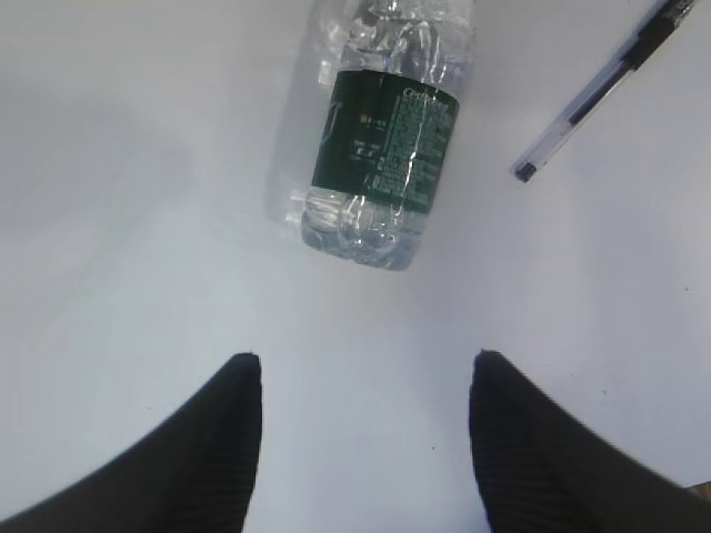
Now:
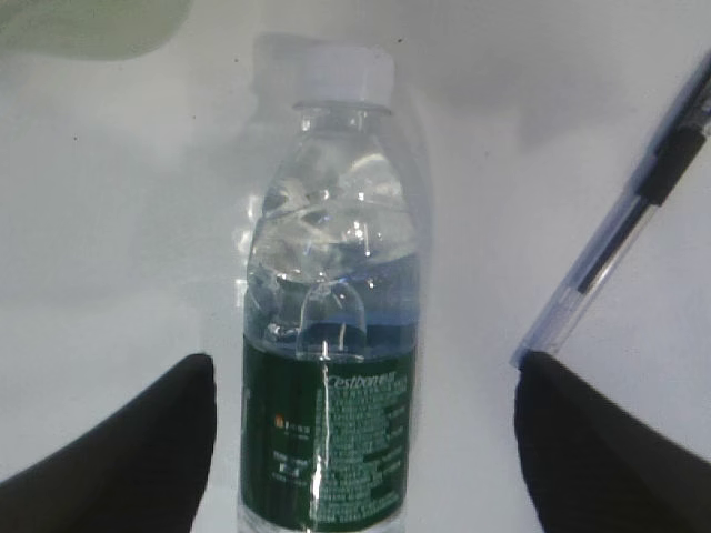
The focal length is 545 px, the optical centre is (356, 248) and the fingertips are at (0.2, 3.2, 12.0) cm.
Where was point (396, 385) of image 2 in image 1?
[445, 117]
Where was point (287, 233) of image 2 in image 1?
out of view
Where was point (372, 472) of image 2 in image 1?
[419, 168]
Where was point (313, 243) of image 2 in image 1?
out of view
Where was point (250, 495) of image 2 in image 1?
[323, 178]
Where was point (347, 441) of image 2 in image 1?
[409, 138]
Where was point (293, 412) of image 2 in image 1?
[376, 111]
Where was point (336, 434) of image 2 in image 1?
[403, 131]
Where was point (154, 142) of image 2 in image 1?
out of view
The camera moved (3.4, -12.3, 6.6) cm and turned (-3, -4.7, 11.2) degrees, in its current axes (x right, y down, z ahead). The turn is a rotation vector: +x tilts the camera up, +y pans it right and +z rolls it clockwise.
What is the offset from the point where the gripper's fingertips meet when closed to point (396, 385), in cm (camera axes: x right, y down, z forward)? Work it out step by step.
Match in image 1: (445, 117)
Lens distortion: small
Corrected for the turn = (445, 117) rotated by (3, 4.7, -11.2) degrees = (462, 65)
Shift in y = 65 - 385 = -320 px
Pixels from centre = 65 - 248 = -183 px
Depth = (focal length * move down - pixels from centre * move ahead) / shift = (545 * (-12.3) - (-183) * 6.6) / (-320) = (-6703.5 - (-1207.8)) / (-320) = -5495.7 / (-320) = 17.2 cm
Right of the camera = (x - centre x) * depth / focal length = (396 - 356) * 17.2 / 545 = 1.3 cm
Down from the camera = (y - centre y) * depth / focal length = (385 - 248) * 17.2 / 545 = 4.3 cm
Offset = (right, down, depth) - fingertips = (1.3, 4.3, 17.2) - (0.2, 3.2, 12.0) = (1.1, 1.1, 5.2) cm
If I closed now, would that point be between the fingertips? no
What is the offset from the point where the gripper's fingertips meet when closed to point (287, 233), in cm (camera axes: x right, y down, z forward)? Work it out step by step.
Match in image 1: out of view, so can't triangulate
Depth ~ 16.4 cm
Right of the camera = (x - centre x) * depth / focal length = (287 - 356) * 16.4 / 545 = -2.1 cm
Down from the camera = (y - centre y) * depth / focal length = (233 - 248) * 16.4 / 545 = -0.5 cm
Offset = (right, down, depth) - fingertips = (-2.1, -0.5, 16.4) - (0.2, 3.2, 12.0) = (-2.3, -3.7, 4.4) cm
If I closed now, would that point be between the fingertips? no
